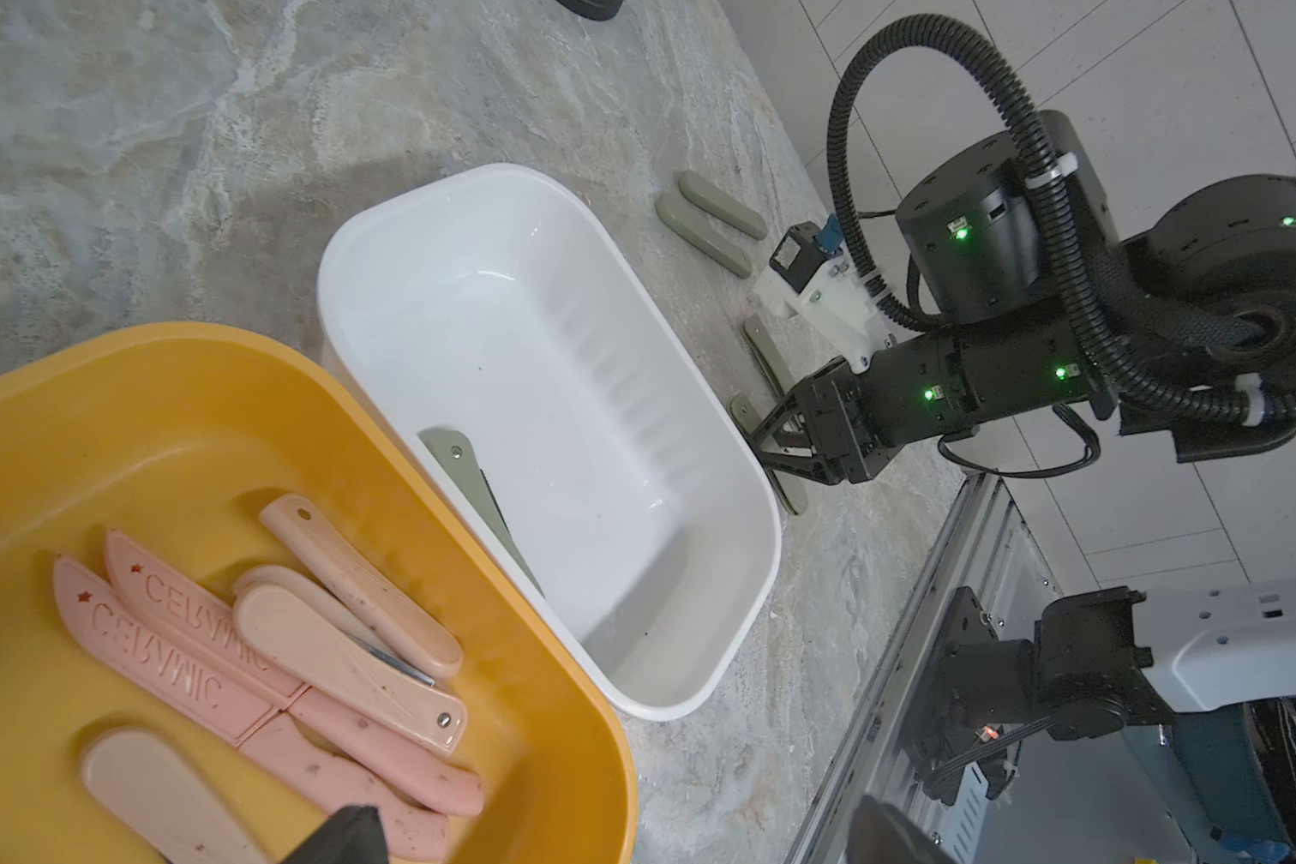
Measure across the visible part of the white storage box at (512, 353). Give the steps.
Physical span ≈ 24.3 cm
Endpoints: (384, 202), (748, 629)
Span in the image = sqrt((748 - 384)^2 + (629 - 202)^2) = 561 px
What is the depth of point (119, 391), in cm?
17.8
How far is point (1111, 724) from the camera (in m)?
0.387
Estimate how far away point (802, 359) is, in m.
0.498
